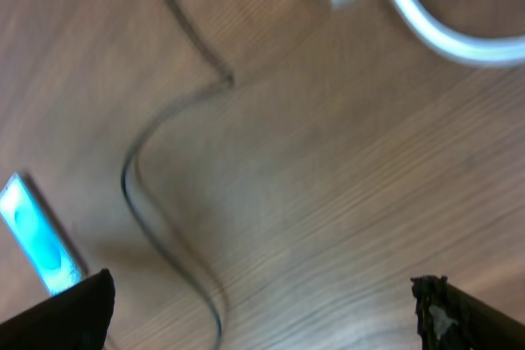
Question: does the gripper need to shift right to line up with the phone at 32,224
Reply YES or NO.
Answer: NO

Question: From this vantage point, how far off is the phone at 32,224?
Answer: 37.0 cm

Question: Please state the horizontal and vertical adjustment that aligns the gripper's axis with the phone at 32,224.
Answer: left: 27.8 cm, down: 13.6 cm

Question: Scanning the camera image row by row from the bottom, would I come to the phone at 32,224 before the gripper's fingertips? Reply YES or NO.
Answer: NO

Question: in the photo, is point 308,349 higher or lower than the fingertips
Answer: lower

